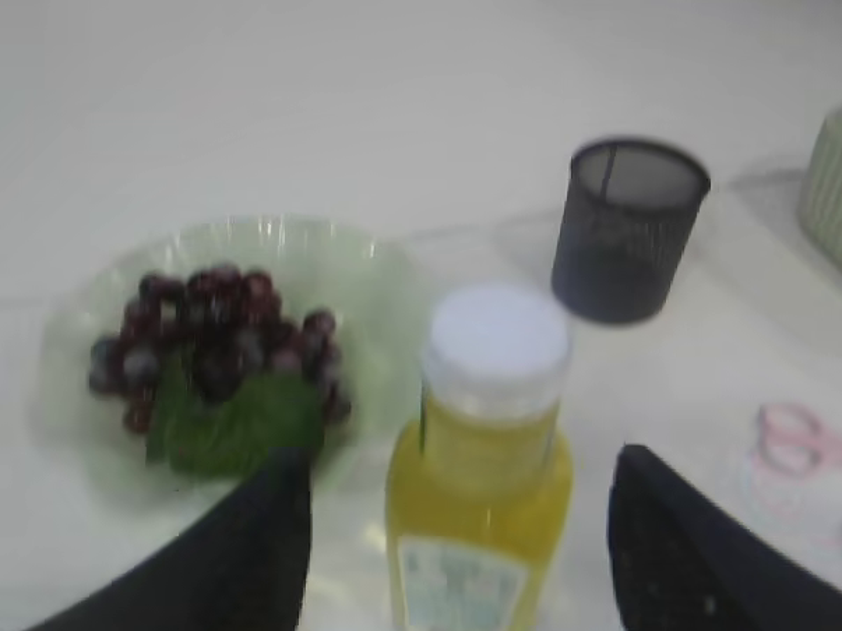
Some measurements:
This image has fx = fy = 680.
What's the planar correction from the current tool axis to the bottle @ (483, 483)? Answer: right: 8 millimetres / down: 44 millimetres
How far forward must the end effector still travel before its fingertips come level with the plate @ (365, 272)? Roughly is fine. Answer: 312 millimetres
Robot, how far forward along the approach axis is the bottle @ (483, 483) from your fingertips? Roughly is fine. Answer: 66 millimetres
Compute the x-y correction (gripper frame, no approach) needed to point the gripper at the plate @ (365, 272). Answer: left: 56 millimetres / down: 59 millimetres
